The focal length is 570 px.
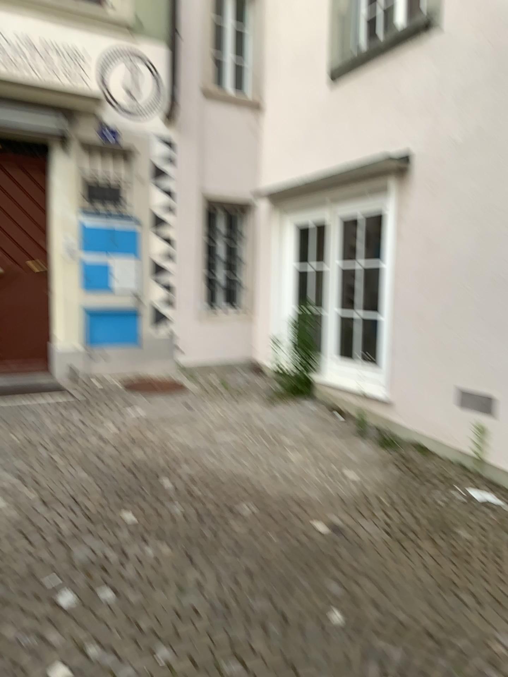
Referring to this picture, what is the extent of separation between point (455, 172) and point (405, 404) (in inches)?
74.1

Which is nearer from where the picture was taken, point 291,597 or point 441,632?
point 441,632

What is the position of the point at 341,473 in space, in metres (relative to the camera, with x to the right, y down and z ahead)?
(0.60, 0.95, 3.93)

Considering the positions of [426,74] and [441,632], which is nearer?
[441,632]

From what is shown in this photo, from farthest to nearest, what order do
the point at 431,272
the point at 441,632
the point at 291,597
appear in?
1. the point at 431,272
2. the point at 291,597
3. the point at 441,632

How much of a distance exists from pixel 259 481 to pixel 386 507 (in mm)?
819

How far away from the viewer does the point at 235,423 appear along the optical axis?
4.84m

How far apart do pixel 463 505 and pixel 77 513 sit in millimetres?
2337

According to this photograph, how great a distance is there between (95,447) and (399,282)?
8.97ft

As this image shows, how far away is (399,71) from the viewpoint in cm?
476

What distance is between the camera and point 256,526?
3133 mm

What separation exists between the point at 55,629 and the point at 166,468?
160 cm

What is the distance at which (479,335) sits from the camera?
13.2ft

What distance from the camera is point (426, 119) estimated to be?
14.6 feet

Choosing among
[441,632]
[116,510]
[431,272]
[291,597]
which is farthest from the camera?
[431,272]

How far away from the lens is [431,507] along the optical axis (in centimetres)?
350

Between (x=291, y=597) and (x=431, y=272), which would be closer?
(x=291, y=597)

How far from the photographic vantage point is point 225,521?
3.17 metres

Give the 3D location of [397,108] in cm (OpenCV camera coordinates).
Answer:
(119, -192, 477)

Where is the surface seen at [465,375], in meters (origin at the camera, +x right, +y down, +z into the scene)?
(1.55, 0.29, 4.16)

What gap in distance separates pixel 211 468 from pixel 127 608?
1.52m

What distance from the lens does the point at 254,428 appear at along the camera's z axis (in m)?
4.73

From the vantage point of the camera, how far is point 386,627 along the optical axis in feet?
7.81
